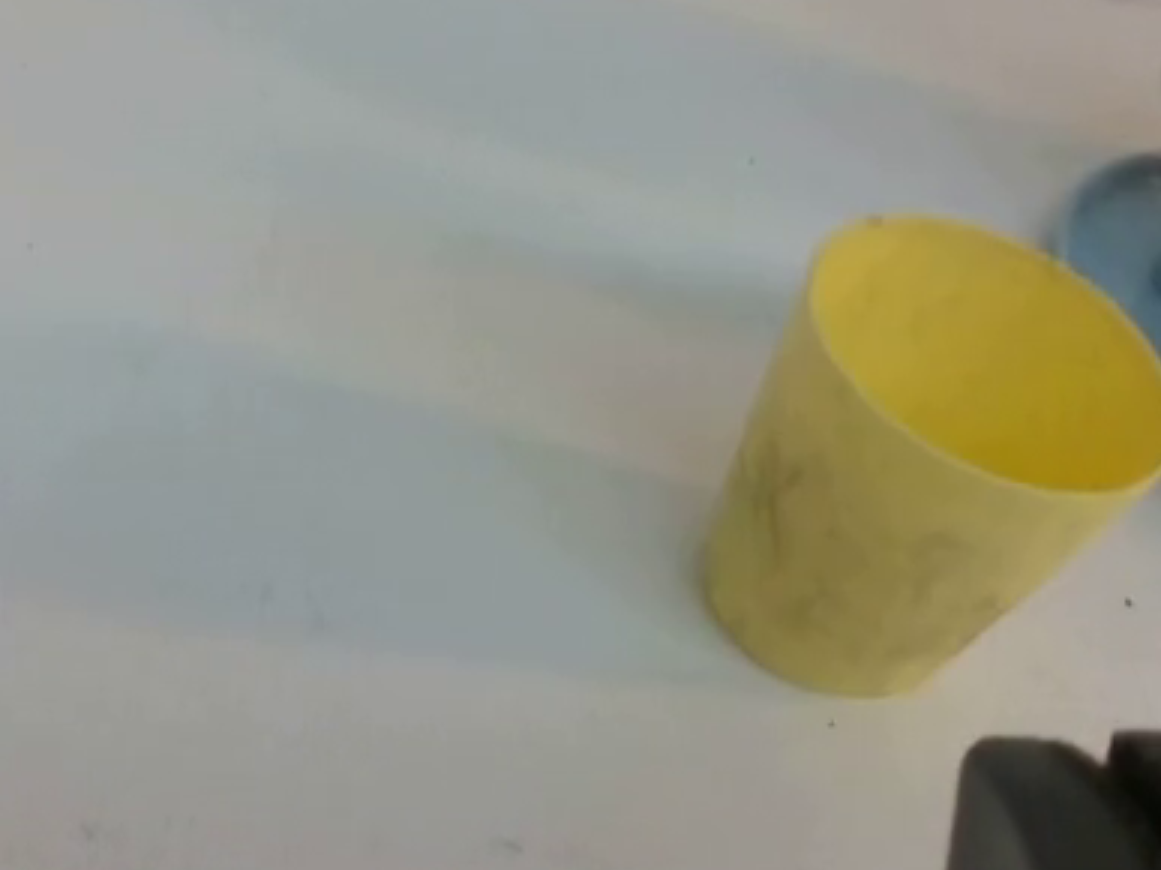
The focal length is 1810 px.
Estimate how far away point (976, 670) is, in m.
0.412
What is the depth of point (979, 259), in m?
0.384
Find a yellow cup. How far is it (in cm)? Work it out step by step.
Pixel: (961, 409)
Edges: (850, 695), (1038, 254)
Apparent size = sqrt((1038 - 850)^2 + (695 - 254)^2) = 479 px
True size: about 10.2 cm
Depth = focal length * true size / apparent size = 1810 * 10.2 / 479 = 38.5 cm
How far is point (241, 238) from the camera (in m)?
0.450
